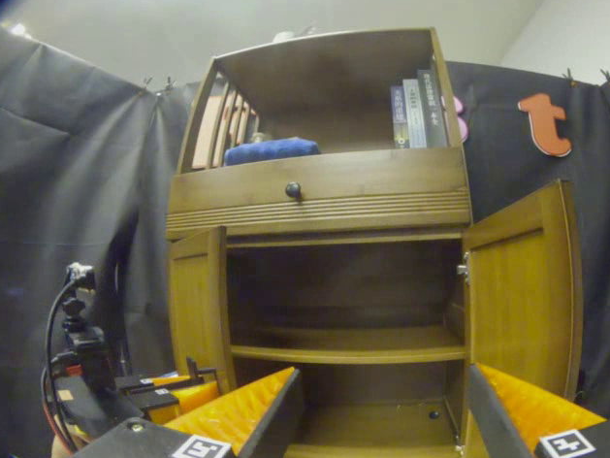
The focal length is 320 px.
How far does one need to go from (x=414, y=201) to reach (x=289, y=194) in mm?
187

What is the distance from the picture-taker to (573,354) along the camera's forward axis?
13.0 cm

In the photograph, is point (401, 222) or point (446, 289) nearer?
point (401, 222)

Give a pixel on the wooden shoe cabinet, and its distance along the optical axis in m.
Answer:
(323, 192), 0.468 m

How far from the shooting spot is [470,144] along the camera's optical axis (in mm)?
800

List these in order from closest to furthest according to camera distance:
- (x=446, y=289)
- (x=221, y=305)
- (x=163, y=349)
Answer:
(x=221, y=305)
(x=446, y=289)
(x=163, y=349)

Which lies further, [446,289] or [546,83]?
[546,83]

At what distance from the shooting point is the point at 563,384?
0.129 metres

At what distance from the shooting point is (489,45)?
173.8cm

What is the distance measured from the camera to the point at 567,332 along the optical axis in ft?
0.456

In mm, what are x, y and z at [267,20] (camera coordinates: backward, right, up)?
(-1666, -371, 1580)

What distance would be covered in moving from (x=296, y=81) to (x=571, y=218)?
0.827m

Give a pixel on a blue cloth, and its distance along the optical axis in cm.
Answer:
(269,150), 54.1 cm

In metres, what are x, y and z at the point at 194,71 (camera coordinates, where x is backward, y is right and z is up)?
(-1.993, -0.921, 1.331)

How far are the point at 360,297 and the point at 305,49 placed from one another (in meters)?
0.734

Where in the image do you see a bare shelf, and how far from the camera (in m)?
[352, 343], 0.554 m

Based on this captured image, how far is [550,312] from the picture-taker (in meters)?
0.165

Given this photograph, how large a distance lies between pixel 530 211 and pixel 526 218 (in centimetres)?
1.2

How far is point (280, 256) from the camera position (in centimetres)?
84.0

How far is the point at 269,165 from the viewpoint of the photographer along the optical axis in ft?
1.673
